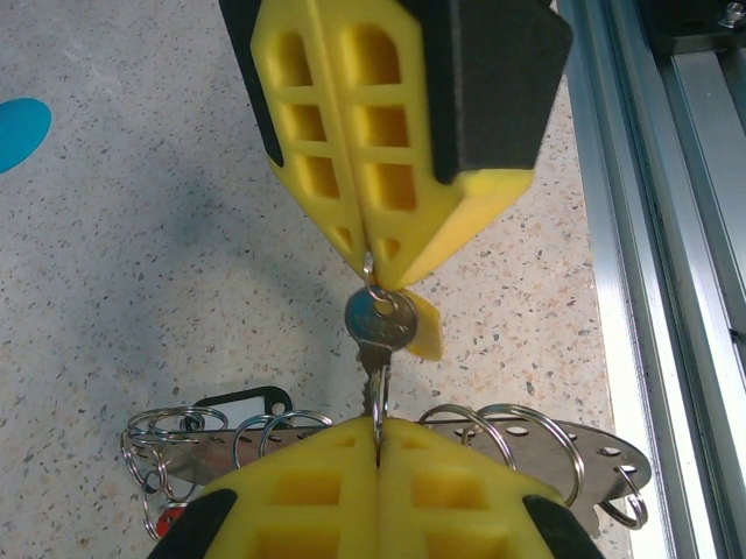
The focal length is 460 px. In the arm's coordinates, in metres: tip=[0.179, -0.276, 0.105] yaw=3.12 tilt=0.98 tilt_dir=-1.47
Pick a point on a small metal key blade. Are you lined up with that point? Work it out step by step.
Small metal key blade: pixel (379, 317)
Going straight down, the gripper lands at: (423, 482)
Gap right in the picture ≈ 0.000 m
Gap up in the picture ≈ 0.029 m
Picture right, in the arm's axes = (cos(yaw), sin(yaw)) = (cos(3.12), sin(3.12)) = (-1.000, 0.022)
Picture up, in the arm's axes = (-sin(yaw), cos(yaw)) = (-0.022, -1.000)
Move = gap right · picture right + gap up · picture up = 0.000 · (-1.000, 0.022) + 0.029 · (-0.022, -1.000) = (-0.001, -0.029) m
New position = tip + move = (0.179, -0.276) + (-0.001, -0.029) = (0.178, -0.305) m
Length of the move = √((-0.001)² + (-0.029)²) = 0.029 m
Lined up (within 0.02 m)? 0.029 ≥ 0.02, so no
